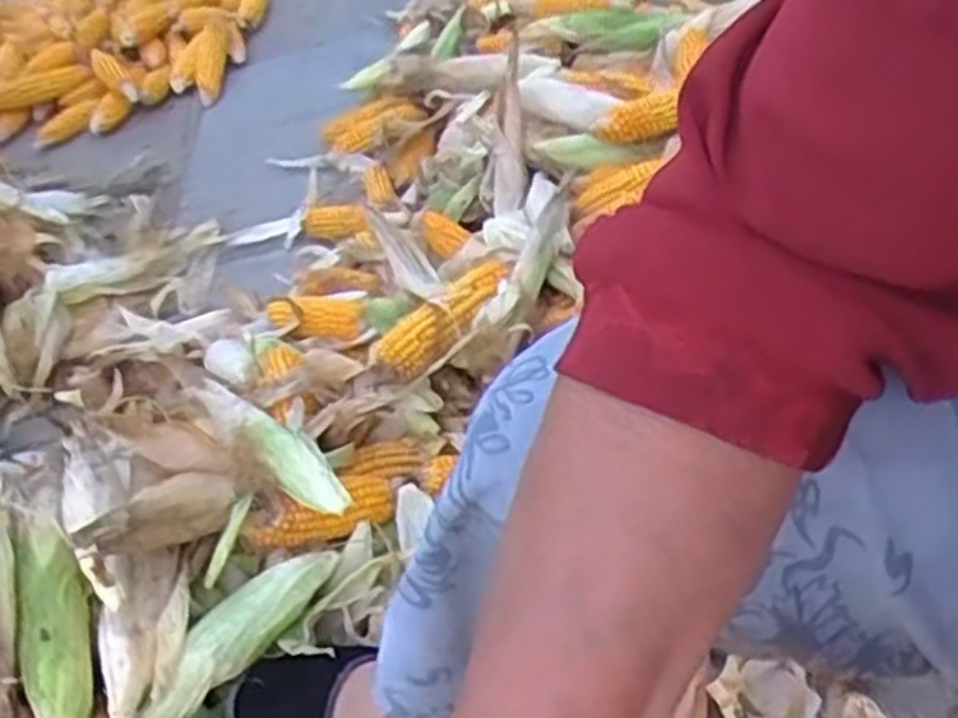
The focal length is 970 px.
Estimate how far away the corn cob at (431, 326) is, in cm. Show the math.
Edge pixels: (385, 369), (507, 264)
Physical size ≈ 14.5 cm
Size in the image = √((507 − 385)² + (369 − 264)²) = 161 px
Depth = focal length × physical size / size in the image = 970 × 14.5 / 161 = 87.4 cm
